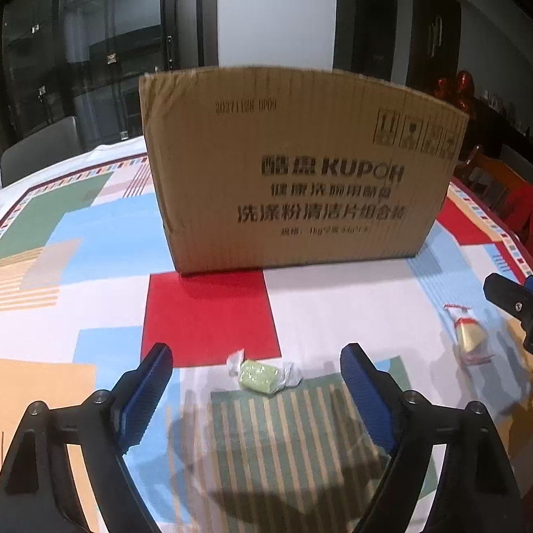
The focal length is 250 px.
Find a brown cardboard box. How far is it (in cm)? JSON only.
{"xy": [274, 167], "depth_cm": 14.0}
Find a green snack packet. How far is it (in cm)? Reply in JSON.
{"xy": [258, 376], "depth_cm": 14.4}
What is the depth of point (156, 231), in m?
0.25
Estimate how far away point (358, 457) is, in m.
0.11
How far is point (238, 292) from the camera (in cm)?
19.5
